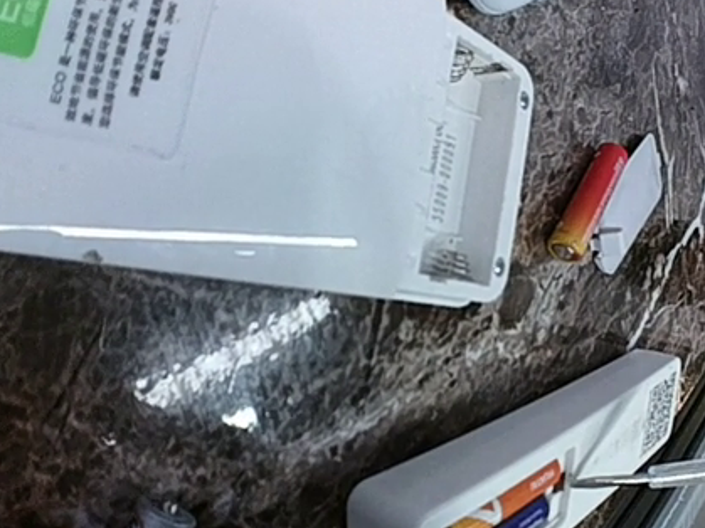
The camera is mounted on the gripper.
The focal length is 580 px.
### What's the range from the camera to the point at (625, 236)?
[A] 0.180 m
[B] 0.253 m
[A]

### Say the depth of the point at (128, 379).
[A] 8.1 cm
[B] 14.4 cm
[A]

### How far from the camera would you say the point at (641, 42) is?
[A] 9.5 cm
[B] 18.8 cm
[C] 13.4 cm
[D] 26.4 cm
[B]

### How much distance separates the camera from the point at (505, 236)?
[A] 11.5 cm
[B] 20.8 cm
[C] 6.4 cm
[A]

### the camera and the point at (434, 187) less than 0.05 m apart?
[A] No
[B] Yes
[A]

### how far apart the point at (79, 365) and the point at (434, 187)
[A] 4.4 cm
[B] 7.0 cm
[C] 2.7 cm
[B]

